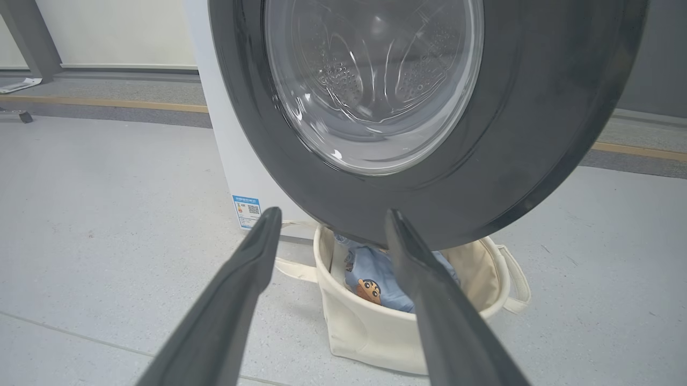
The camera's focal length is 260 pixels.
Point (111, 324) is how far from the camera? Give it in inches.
roughly 21.9 in
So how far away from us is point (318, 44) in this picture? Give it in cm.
roughly 45.2 cm
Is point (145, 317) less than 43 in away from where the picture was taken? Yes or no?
yes
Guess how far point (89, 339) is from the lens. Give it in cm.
roughly 52.7 cm
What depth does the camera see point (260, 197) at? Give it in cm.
roughly 66.2 cm
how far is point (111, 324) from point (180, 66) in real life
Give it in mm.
roughly 1584 mm
